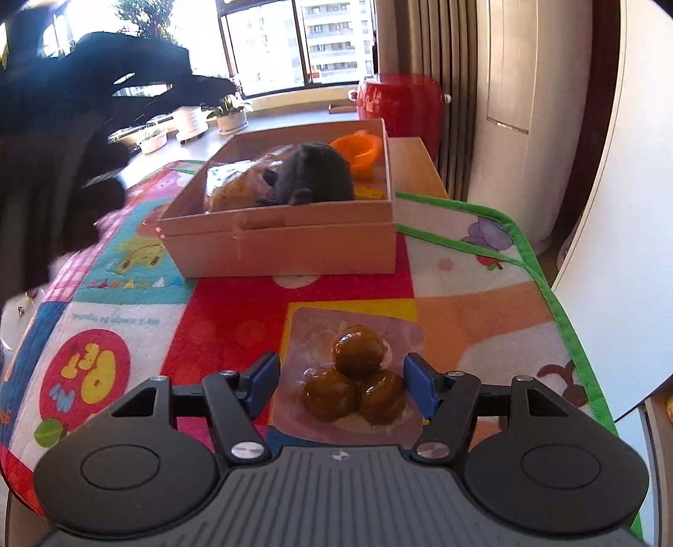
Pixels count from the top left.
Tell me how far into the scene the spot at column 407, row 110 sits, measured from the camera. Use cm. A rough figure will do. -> 78
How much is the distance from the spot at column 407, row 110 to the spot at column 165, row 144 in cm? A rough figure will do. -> 275
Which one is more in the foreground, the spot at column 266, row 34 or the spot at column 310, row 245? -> spot at column 310, row 245
